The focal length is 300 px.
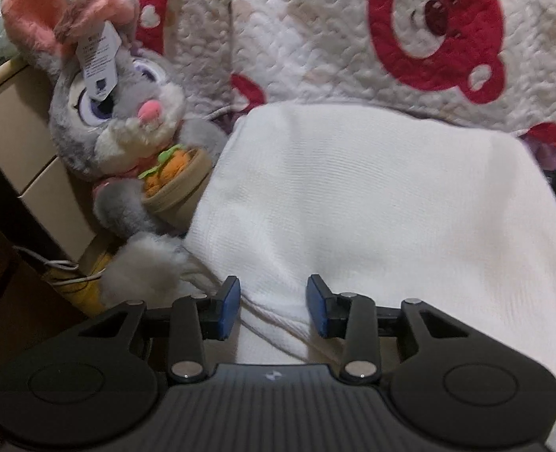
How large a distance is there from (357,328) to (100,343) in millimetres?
73

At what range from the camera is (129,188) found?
0.31 meters

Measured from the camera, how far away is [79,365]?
0.184 ft

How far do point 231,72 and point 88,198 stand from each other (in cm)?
30.0

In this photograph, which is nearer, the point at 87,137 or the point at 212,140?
the point at 87,137

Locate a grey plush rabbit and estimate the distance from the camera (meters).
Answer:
(118, 128), 0.280 meters

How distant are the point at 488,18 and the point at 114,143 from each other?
1.606 feet

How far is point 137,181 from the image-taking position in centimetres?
31.6

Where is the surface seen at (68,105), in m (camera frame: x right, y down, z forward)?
(-0.245, -0.139, 0.263)

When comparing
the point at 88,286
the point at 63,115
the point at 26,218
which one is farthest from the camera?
the point at 88,286

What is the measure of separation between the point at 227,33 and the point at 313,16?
0.14m

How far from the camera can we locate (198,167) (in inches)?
11.64

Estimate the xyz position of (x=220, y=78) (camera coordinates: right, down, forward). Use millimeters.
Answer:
(-95, -246, 447)

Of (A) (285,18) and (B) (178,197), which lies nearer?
(B) (178,197)

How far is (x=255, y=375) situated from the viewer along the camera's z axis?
61 mm

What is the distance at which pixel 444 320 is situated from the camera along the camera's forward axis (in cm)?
8.1

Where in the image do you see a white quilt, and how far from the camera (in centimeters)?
(348, 41), 34.8 centimeters

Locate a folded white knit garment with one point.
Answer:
(380, 215)

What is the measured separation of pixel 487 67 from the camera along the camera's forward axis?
27.5cm

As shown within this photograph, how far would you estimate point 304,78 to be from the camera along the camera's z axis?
0.39 metres
